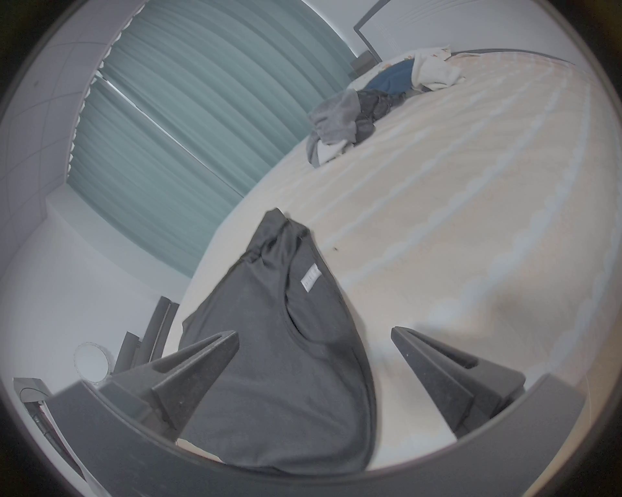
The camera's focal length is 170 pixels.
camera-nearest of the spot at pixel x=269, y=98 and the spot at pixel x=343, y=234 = spot at pixel x=343, y=234
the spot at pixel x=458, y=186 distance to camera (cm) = 13.7
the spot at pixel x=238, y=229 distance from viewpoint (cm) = 69.1
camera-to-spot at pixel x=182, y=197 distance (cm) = 151.1
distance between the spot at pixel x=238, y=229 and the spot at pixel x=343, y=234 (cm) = 58.9
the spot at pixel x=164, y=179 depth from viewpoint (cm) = 134.0
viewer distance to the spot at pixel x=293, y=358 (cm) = 15.7
